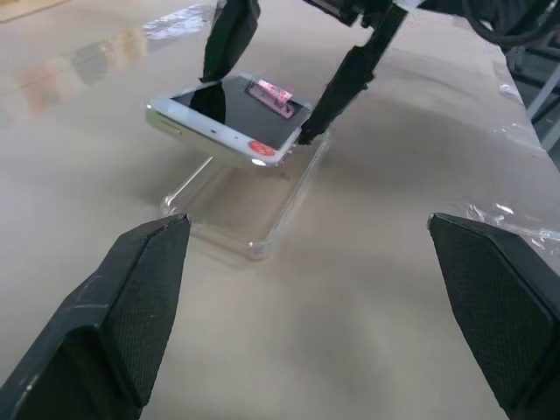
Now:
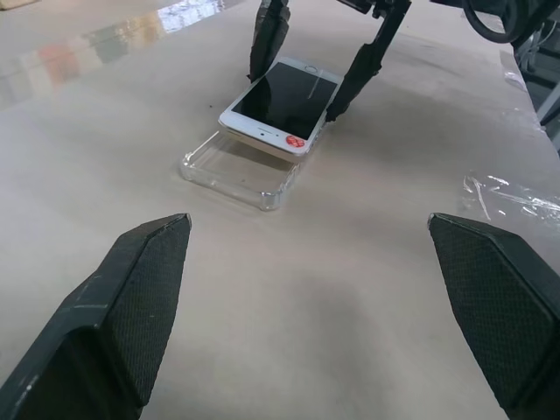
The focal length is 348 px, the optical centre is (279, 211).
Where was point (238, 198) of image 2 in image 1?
[225, 246]
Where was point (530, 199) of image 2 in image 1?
[537, 230]
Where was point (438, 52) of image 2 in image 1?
[432, 63]
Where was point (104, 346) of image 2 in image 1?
on the gripper
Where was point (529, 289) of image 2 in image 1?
on the gripper
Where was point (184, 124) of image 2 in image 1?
[166, 159]
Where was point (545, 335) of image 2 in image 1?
on the gripper
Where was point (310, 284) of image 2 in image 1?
[304, 351]
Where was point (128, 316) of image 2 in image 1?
on the gripper
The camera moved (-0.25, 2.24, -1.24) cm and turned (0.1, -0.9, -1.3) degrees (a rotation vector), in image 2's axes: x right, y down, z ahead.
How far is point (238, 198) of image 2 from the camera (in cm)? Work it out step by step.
In image 1: (225, 246)
Lens distortion: small
Corrected for the turn = (225, 246) rotated by (-0.1, 0.9, 1.3) degrees = (230, 245)
Disparity in y = 245 − 198 = 47 px
Pixels from centre = 245 − 211 = 34 px
Depth = (focal length × move down − pixels from centre × move ahead) / disparity = (348 × 2.24 − 34 × (-1.24)) / 47 = (779.52 − (-42.16)) / 47 = 821.68 / 47 = 17.5 cm
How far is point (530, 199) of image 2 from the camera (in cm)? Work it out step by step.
In image 1: (537, 230)
Lens distortion: small
Corrected for the turn = (537, 230) rotated by (-0.1, 0.9, 1.3) degrees = (545, 237)
Disparity in y = 237 − 199 = 38 px
Pixels from centre = 237 − 211 = 26 px
Depth = (focal length × move down − pixels from centre × move ahead) / disparity = (348 × 2.24 − 26 × (-1.24)) / 38 = (779.52 − (-32.24)) / 38 = 811.76 / 38 = 21.4 cm
